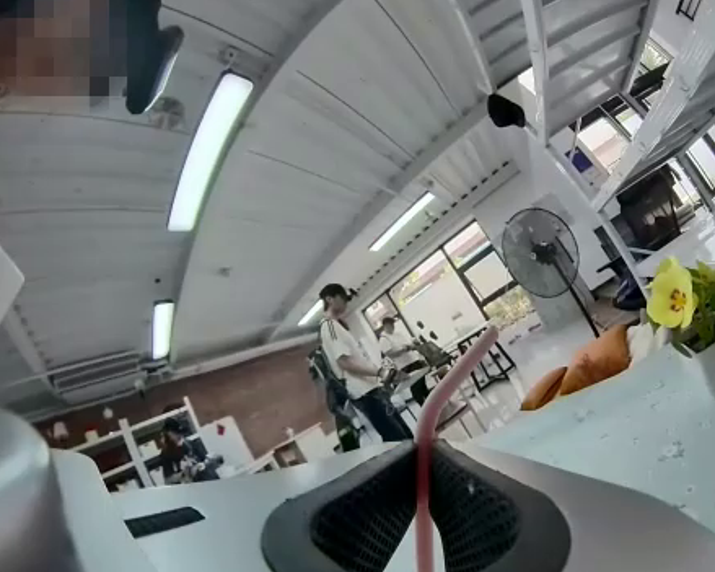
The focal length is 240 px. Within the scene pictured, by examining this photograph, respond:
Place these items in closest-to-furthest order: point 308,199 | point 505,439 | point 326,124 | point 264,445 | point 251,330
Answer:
point 505,439, point 326,124, point 308,199, point 264,445, point 251,330

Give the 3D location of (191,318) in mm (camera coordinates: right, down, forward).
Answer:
(-2500, 413, 3514)

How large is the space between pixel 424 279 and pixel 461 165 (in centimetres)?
216.7

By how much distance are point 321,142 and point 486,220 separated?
10.570 feet

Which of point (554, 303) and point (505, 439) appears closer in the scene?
point (505, 439)

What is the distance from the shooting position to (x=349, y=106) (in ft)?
6.666

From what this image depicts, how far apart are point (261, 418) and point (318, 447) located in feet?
5.220

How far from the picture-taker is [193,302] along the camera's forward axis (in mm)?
3251

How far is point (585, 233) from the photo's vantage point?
282.9 cm

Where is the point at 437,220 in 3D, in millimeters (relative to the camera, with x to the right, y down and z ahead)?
(1480, -1283, 4529)

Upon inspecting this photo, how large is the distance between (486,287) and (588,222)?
212.1 centimetres

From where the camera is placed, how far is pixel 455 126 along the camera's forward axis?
2.591 meters

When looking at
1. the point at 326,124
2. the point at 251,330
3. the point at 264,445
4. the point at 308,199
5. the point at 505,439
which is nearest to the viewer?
the point at 505,439

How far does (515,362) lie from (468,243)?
2.384m

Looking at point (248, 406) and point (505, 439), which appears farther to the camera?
point (248, 406)

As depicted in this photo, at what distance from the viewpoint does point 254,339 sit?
17.167ft

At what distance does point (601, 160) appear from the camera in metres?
2.732

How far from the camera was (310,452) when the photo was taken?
3250mm

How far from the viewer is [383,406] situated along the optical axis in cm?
143.4

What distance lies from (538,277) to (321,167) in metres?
2.352

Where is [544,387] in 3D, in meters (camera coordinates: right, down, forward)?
(1.021, 0.549, 1.027)

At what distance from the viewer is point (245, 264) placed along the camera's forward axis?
325.7 cm

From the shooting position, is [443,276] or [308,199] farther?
[443,276]
